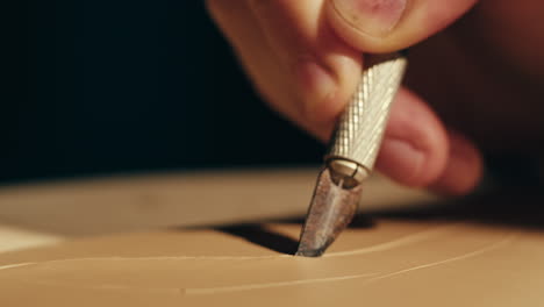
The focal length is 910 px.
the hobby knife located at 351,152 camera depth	7 in
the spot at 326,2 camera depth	7 in
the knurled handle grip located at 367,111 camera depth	7 in
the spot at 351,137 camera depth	7 in
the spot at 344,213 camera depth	7 in
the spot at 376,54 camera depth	7 in
